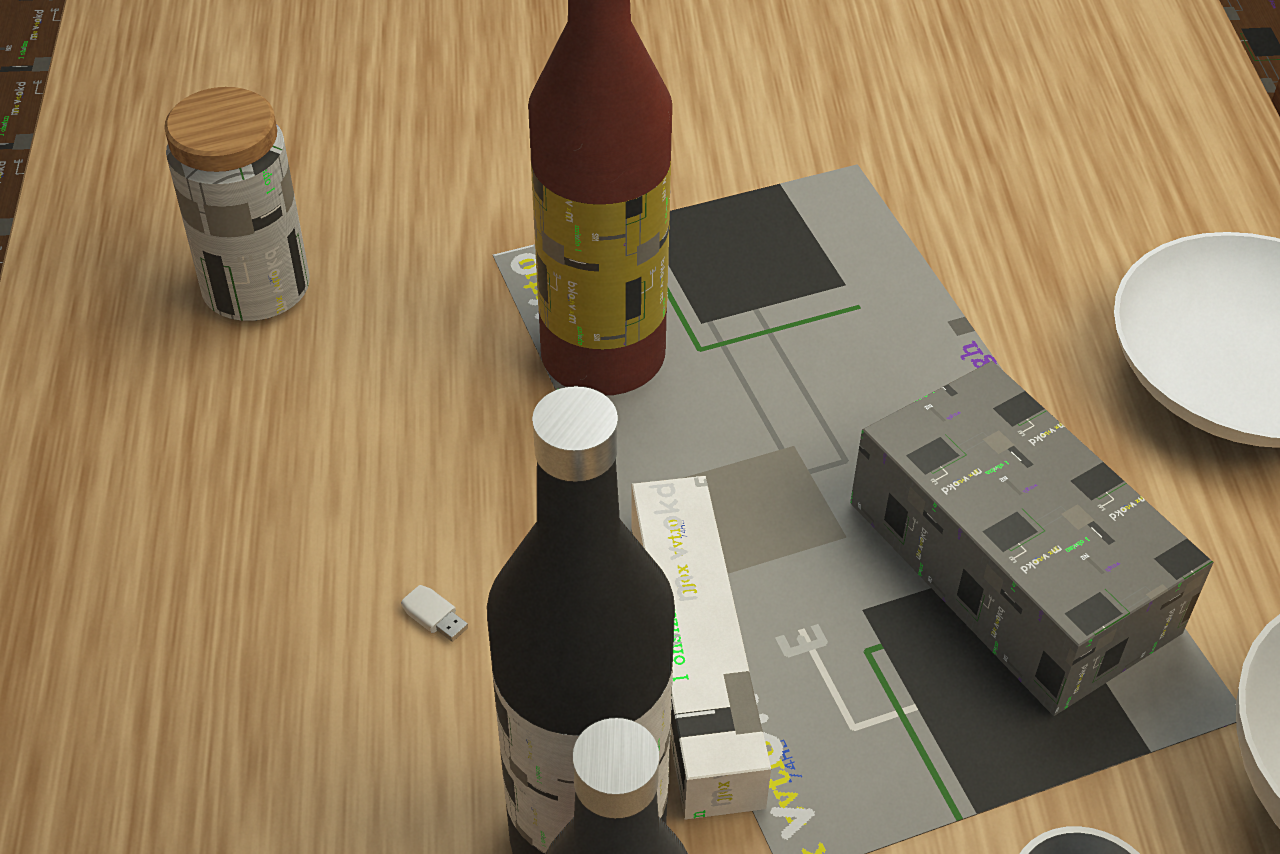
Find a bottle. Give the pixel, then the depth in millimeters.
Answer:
[575,622], 654 millimeters

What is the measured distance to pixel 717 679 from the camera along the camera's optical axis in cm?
84.1

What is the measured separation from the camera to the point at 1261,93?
1215mm

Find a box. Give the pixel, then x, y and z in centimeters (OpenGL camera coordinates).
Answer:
(704, 654), at (3.2, -11.3, -85.0)

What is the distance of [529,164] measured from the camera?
3.798 ft

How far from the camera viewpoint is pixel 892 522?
3.057ft

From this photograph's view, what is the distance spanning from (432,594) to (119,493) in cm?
19.7

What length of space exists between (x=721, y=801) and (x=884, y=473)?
20.2 cm

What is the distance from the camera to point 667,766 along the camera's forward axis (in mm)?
770

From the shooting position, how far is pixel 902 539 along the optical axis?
3.052ft

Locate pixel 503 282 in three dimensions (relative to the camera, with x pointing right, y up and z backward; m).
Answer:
(-0.086, 0.091, -1.082)

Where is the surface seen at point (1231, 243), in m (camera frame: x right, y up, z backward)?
(0.364, 0.113, -1.056)

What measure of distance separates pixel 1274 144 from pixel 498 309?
1.800 feet

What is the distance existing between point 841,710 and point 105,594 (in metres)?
0.396

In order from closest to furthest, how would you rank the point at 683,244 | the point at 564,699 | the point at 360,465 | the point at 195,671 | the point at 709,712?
the point at 564,699 < the point at 709,712 < the point at 195,671 < the point at 360,465 < the point at 683,244

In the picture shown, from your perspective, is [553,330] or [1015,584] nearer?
[1015,584]

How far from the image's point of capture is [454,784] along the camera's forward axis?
2.780 feet

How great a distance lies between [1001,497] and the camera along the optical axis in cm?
88.6

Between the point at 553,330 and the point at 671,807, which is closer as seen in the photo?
the point at 671,807
